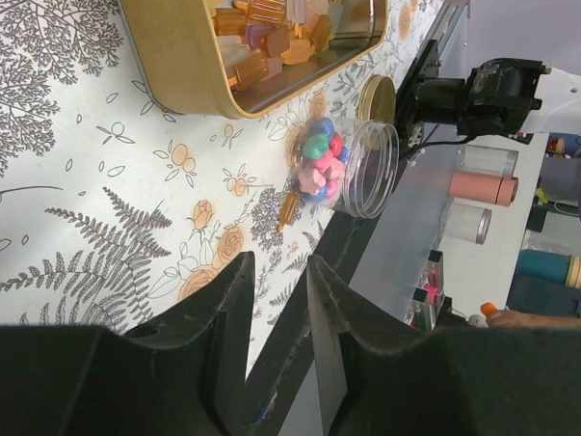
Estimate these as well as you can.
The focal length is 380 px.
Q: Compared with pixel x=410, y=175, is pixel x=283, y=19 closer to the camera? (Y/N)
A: Y
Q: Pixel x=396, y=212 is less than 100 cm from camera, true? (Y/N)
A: Y
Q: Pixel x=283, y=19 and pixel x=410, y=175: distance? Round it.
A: about 43 cm
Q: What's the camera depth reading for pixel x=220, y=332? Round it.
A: about 8 cm
